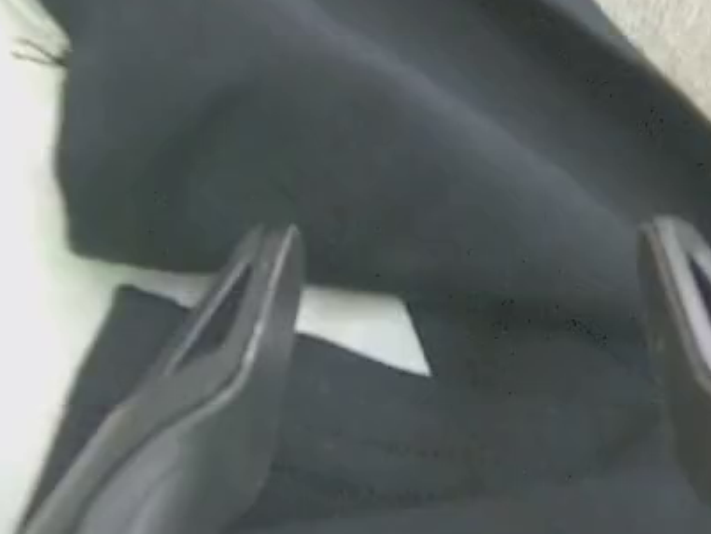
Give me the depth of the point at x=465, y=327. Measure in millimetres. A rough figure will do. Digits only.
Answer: 147
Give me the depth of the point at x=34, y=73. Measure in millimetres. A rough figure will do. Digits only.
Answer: 135
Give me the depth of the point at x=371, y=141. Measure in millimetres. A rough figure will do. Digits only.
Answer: 140
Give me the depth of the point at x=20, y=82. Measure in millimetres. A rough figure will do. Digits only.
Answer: 134
